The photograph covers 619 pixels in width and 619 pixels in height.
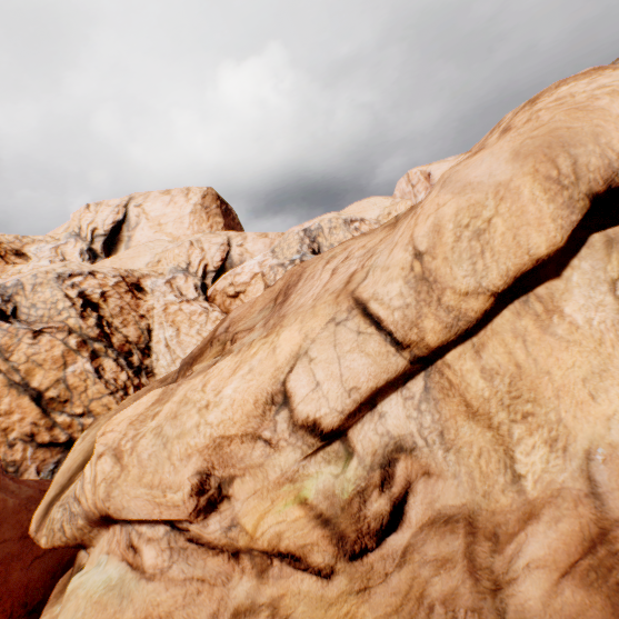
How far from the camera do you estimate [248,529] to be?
6718 mm

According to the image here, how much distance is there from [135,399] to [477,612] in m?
11.6

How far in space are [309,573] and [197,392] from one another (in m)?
4.06

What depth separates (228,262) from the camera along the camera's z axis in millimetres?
44585

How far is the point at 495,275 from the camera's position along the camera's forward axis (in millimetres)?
6106

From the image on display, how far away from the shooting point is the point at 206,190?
71.7 meters

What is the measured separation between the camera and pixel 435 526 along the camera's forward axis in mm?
6074

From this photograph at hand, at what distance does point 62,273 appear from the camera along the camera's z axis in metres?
32.3

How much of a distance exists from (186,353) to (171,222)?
41657 millimetres

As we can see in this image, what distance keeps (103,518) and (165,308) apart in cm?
3191

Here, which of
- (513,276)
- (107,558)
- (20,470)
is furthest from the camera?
(20,470)

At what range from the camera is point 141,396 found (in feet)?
42.1

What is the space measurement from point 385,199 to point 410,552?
6039 cm

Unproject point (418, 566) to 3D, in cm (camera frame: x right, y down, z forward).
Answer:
(197, 463, 611)

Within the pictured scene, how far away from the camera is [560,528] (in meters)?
5.06

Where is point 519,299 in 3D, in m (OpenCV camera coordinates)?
(3.95, -0.18, 6.49)

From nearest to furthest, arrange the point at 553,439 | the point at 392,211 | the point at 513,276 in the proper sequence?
the point at 553,439, the point at 513,276, the point at 392,211

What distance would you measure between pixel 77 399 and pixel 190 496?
27.8 metres

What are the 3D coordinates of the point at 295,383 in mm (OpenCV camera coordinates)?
(-265, 1432, 6743)

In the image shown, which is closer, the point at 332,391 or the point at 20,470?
the point at 332,391

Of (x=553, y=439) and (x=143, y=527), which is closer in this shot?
(x=553, y=439)

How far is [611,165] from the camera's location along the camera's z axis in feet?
19.8

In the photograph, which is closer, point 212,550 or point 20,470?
point 212,550
